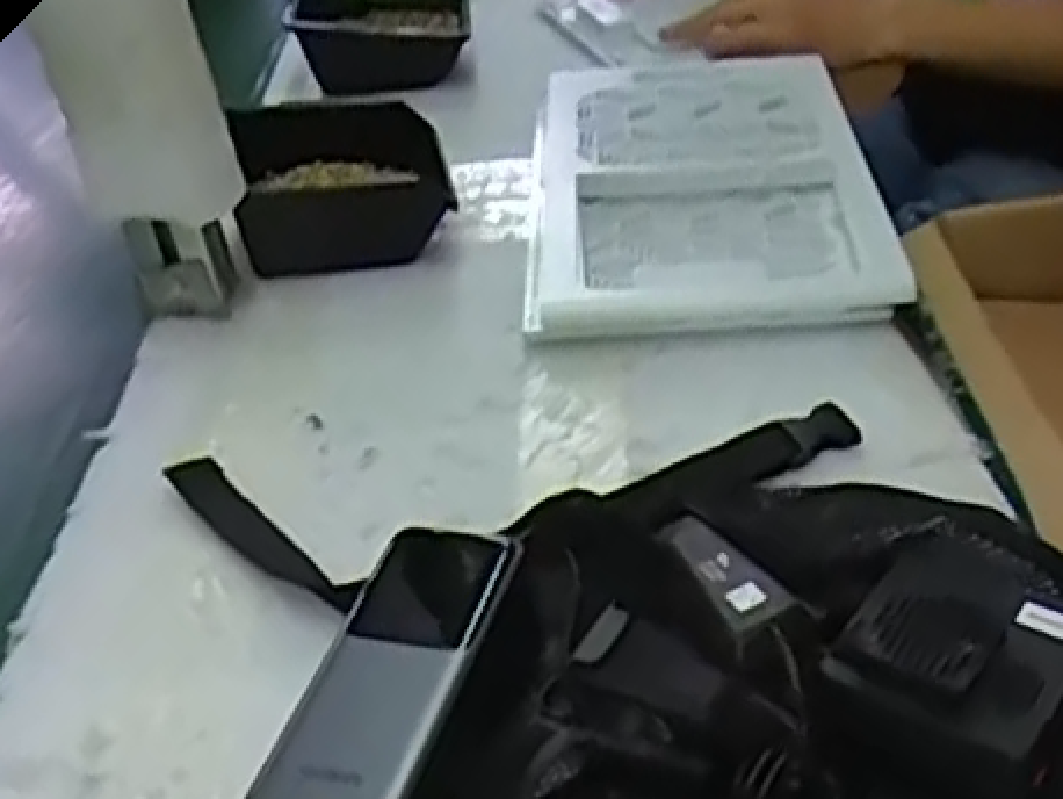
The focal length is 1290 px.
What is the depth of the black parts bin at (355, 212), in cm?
82.7
